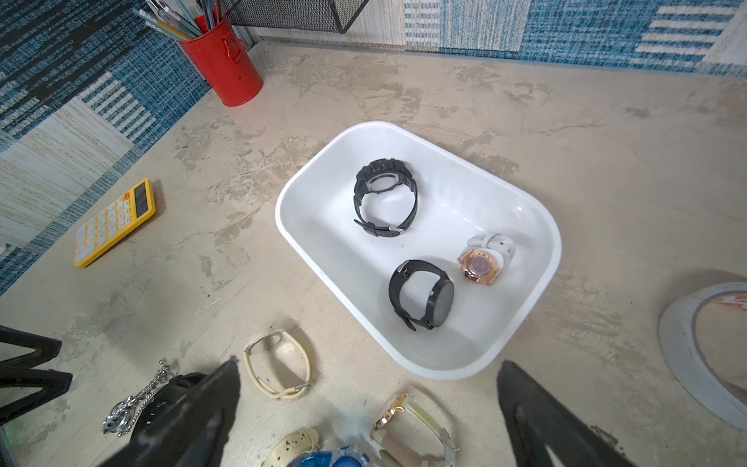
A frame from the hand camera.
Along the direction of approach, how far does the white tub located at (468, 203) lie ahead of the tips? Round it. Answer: approx. 8 in
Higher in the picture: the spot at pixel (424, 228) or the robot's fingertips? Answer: the spot at pixel (424, 228)
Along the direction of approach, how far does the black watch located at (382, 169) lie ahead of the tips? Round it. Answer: approx. 9 in
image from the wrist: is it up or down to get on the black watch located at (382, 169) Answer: up
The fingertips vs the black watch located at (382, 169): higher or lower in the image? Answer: lower
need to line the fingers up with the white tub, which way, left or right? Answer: right
